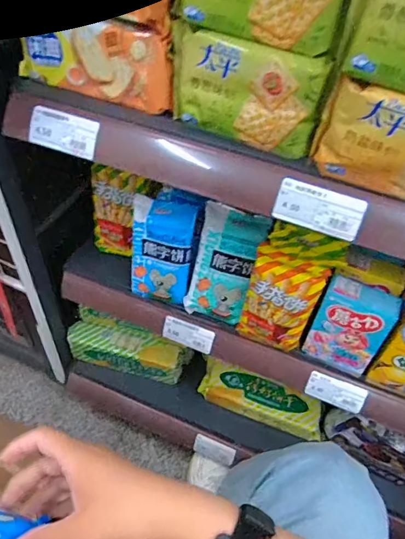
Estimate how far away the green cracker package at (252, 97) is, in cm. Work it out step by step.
Edges: (172, 30), (331, 70)
Actual size ≈ 14.8 cm
Size in pixels = √((331 − 172)² + (70 − 30)²) = 164 px
Focal length ≈ 430 px
Depth = focal length × actual size / size in pixels = 430 × 14.8 / 164 = 38.8 cm
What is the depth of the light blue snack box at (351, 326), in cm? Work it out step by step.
Edges: (373, 287), (337, 369)
Actual size ≈ 11.9 cm
Size in pixels = √((373 − 337)² + (369 − 287)²) = 90 px
Depth = focal length × actual size / size in pixels = 430 × 11.9 / 90 = 56.9 cm
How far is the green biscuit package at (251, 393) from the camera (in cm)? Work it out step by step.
Edges: (203, 377), (320, 423)
Actual size ≈ 24.5 cm
Size in pixels = √((320 − 203)² + (423 − 377)²) = 126 px
Depth = focal length × actual size / size in pixels = 430 × 24.5 / 126 = 83.6 cm
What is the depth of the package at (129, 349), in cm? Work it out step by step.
Edges: (68, 330), (189, 362)
Actual size ≈ 25.2 cm
Size in pixels = √((189 − 68)² + (362 − 330)²) = 125 px
Depth = focal length × actual size / size in pixels = 430 × 25.2 / 125 = 86.7 cm
